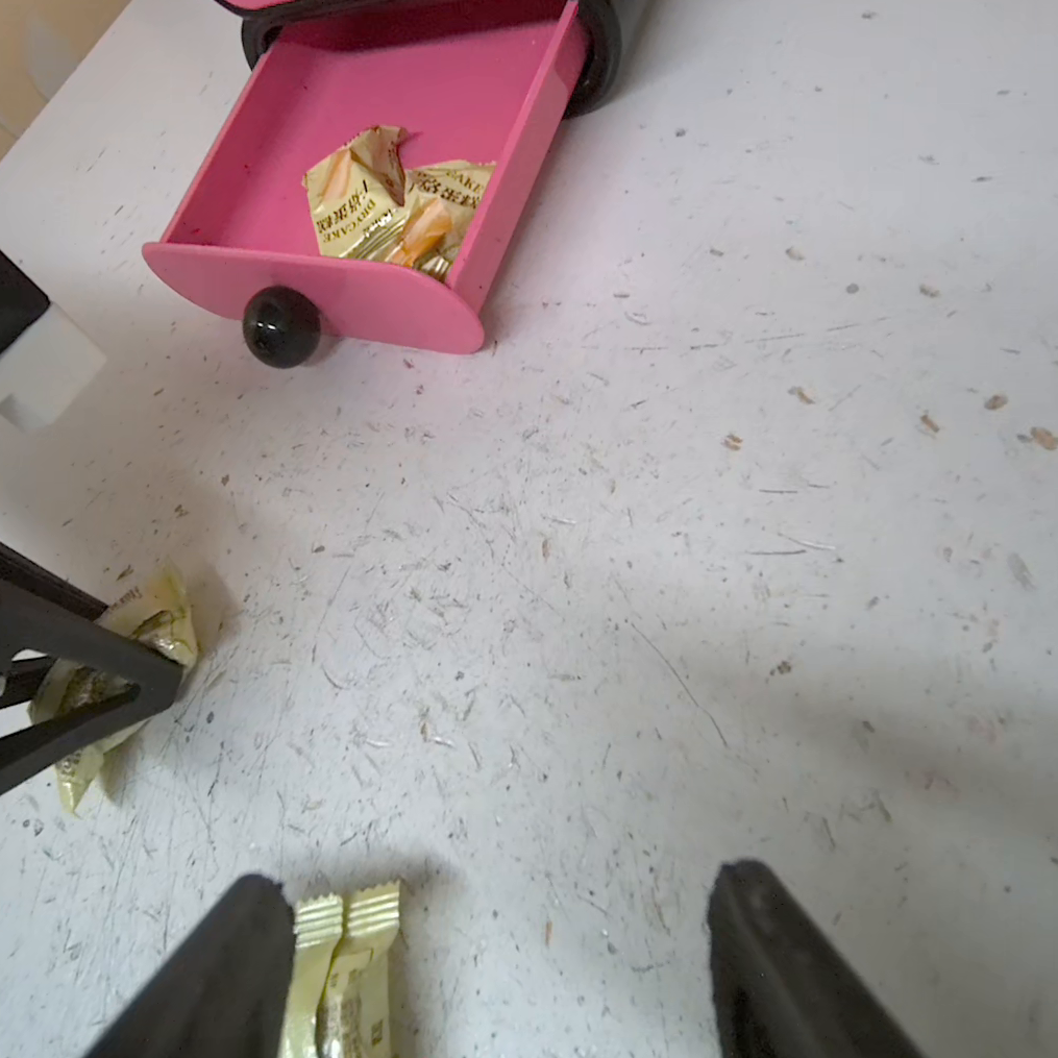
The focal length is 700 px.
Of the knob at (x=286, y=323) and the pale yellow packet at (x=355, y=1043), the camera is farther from the knob.
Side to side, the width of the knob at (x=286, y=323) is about 3.0 cm.
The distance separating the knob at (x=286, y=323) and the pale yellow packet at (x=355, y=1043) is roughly 22.4 cm.
